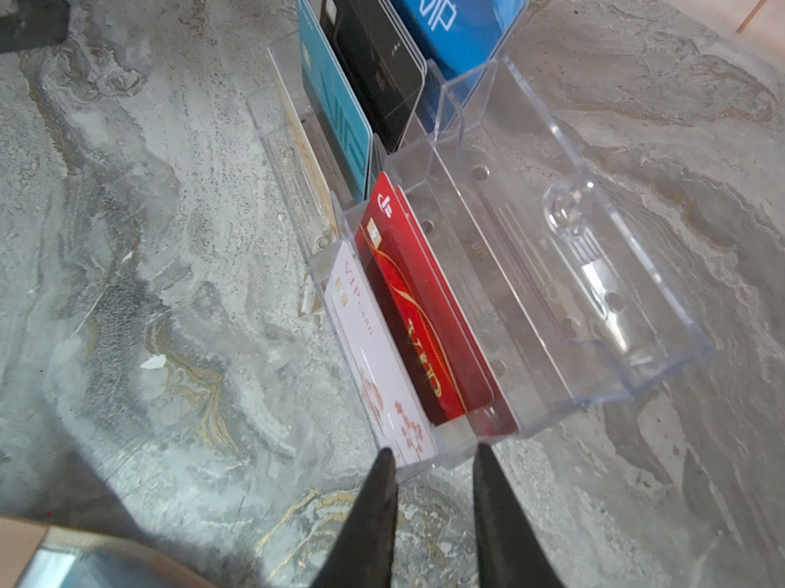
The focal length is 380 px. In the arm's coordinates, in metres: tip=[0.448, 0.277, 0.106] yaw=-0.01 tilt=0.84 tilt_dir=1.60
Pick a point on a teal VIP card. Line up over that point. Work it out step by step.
Teal VIP card: at (342, 118)
Where the gripper would land: (439, 440)
Error right in the image ≈ -0.040 m
Error up in the image ≈ 0.129 m
Image right, in the arm's axes = (cos(yaw), sin(yaw)) = (cos(-0.01), sin(-0.01)) = (1.000, -0.010)
Image up, in the arm's axes = (-sin(yaw), cos(yaw)) = (0.010, 1.000)
Move = error right × image right + error up × image up = -0.040 × (1.000, -0.010) + 0.129 × (0.010, 1.000) = (-0.039, 0.129) m
New position = tip + move = (0.448, 0.277) + (-0.039, 0.129) = (0.409, 0.406) m
Distance to move = √((-0.039)² + 0.129²) = 0.135 m
Already lined up (within 0.02 m)? 0.135 ≥ 0.02, so no
